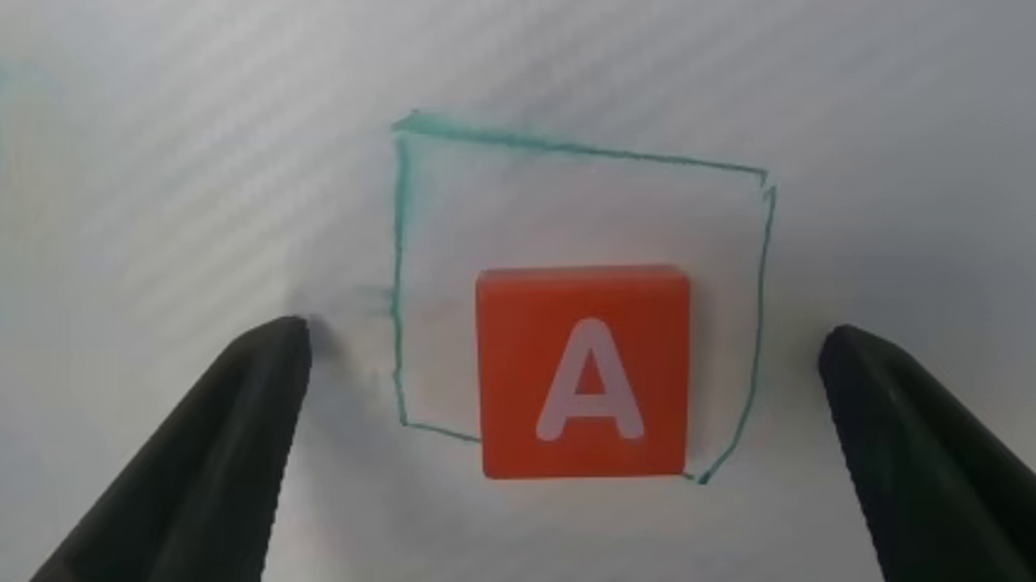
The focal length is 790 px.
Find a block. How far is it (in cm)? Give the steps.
Location: (581, 327)
Edge pixels: (581, 269), (586, 476)
Span in the image = √((586 − 581)² + (476 − 269)²) = 207 px
Physical span ≈ 3.0 cm
Depth = focal length × physical span / span in the image = 790 × 3.0 / 207 = 11.4 cm
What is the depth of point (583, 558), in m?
0.135
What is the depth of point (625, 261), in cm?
12.1
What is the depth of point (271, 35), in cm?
11.5
